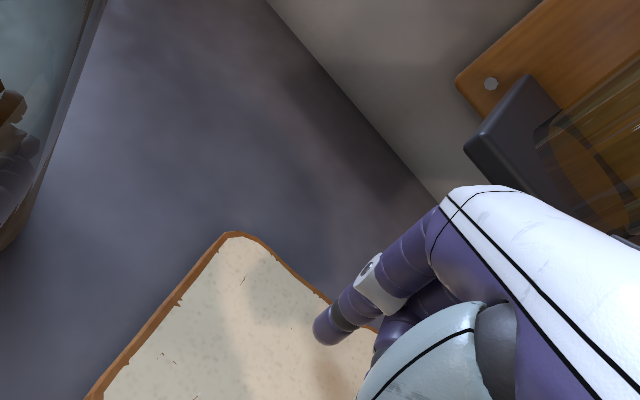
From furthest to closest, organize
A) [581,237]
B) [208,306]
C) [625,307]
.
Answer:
1. [208,306]
2. [581,237]
3. [625,307]

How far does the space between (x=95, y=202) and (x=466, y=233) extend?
14.9 centimetres

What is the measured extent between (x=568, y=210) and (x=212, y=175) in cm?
16.1

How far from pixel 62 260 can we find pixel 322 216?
13.5 centimetres

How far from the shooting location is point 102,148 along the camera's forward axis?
20.0 centimetres

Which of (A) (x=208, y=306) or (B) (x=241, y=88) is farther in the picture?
(B) (x=241, y=88)

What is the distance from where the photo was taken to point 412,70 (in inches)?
12.40

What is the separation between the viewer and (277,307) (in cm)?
19.6

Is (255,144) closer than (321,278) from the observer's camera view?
No

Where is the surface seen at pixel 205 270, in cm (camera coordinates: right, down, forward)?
(-4.6, 2.8, 18.4)

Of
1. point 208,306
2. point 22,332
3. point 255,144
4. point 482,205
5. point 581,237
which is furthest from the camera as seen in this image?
point 255,144

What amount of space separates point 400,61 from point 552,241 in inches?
10.08

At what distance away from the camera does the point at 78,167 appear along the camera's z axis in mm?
189

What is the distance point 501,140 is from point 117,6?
21.2cm

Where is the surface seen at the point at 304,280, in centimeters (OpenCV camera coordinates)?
(-0.7, 3.7, 21.2)

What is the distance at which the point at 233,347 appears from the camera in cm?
17.5

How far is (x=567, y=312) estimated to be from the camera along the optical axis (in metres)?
0.066

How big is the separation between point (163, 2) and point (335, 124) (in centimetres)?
13.1

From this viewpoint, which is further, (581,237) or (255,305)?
(255,305)

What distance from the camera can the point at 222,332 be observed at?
17.5 cm

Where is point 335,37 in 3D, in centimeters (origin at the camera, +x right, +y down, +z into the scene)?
(1.1, -11.8, 33.3)

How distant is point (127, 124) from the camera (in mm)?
215

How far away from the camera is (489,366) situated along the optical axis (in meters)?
0.075
